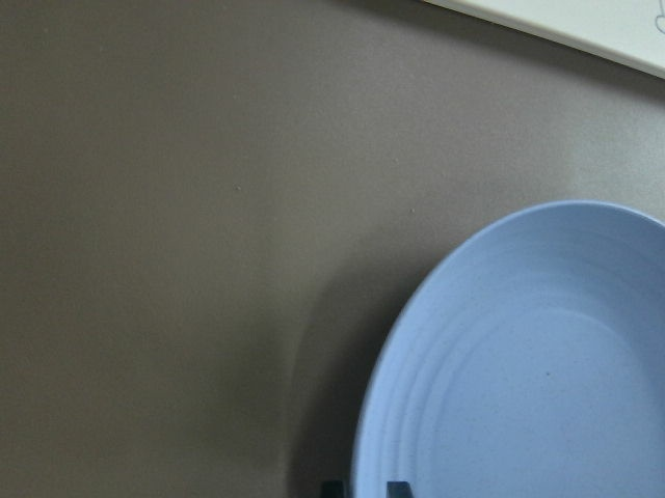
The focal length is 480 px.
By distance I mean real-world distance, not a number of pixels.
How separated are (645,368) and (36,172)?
0.913ft

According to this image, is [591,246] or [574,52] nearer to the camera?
[591,246]

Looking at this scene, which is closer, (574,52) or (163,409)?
(163,409)

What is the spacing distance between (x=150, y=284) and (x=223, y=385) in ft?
0.15

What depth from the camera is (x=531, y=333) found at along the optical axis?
0.22 metres

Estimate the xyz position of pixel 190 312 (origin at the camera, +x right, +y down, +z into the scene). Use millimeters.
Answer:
(-52, 22, 176)

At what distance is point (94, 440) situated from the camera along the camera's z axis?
161 millimetres

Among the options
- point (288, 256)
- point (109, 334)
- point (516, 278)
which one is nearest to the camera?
point (109, 334)

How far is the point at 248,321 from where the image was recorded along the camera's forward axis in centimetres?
18.3

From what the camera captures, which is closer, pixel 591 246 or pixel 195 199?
pixel 195 199

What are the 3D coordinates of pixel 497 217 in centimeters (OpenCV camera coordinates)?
(7.7, -1.6, 22.7)

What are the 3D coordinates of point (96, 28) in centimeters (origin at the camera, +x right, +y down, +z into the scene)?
(-8.9, -8.4, 18.0)

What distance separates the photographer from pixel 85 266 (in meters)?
0.17

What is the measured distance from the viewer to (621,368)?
232 millimetres

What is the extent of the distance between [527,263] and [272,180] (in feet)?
0.39

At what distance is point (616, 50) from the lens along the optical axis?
10.10 inches

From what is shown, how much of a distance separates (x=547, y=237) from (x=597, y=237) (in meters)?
0.03

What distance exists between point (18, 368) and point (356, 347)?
0.12 m

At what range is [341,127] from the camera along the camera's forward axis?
0.680 feet

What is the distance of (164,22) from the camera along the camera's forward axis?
18.9 centimetres

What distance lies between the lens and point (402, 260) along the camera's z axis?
207mm

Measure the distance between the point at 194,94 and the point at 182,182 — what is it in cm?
3.6

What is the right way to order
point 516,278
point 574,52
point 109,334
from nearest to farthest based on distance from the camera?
1. point 109,334
2. point 516,278
3. point 574,52
